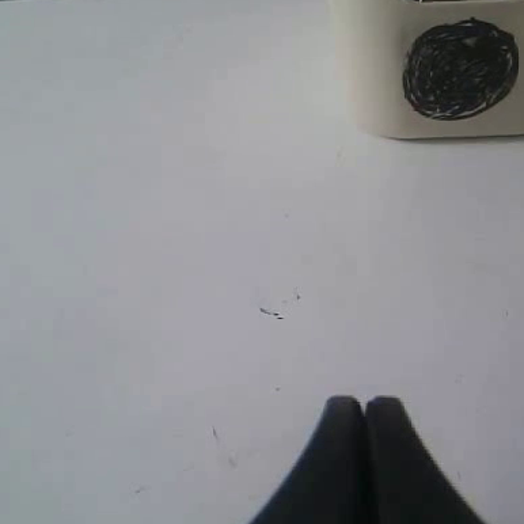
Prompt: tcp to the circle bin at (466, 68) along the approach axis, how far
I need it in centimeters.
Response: Approximately 29.9 centimeters

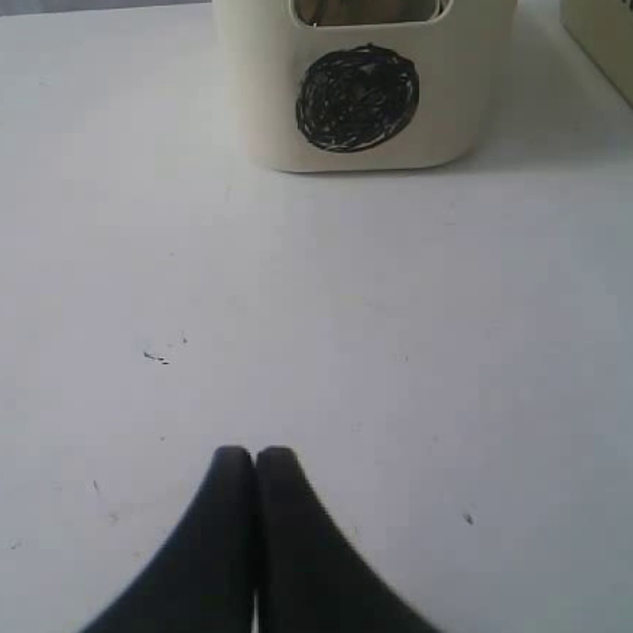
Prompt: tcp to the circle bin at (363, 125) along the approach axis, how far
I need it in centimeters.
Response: Approximately 28.3 centimeters

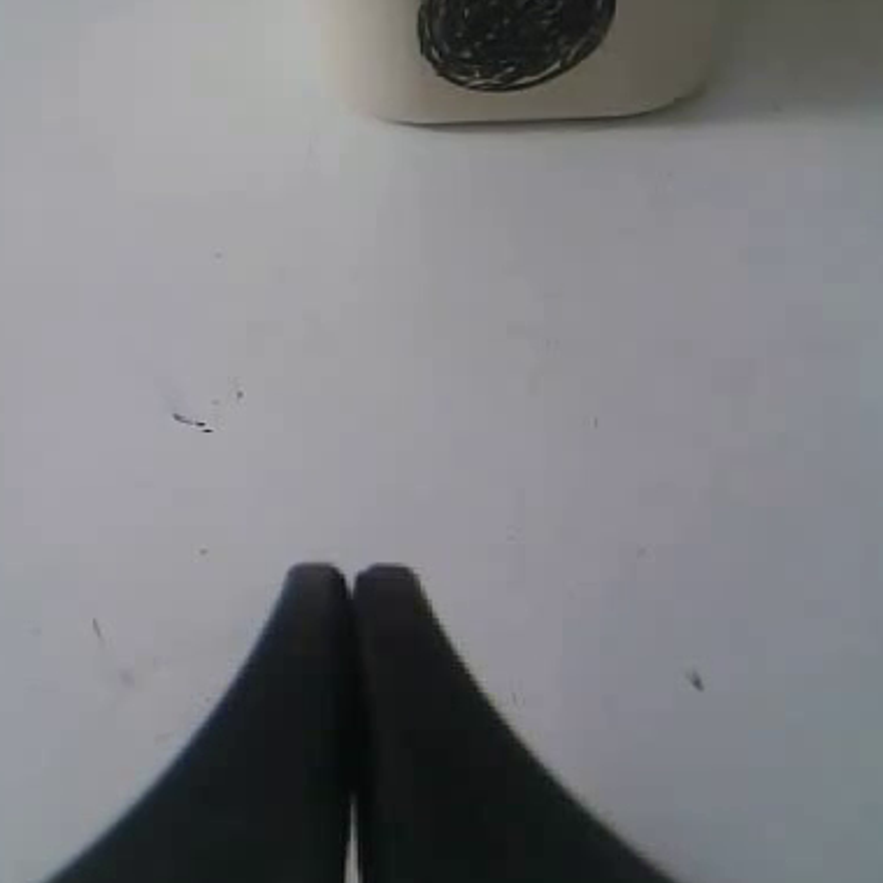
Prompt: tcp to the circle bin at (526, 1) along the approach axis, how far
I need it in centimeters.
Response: Approximately 27.5 centimeters

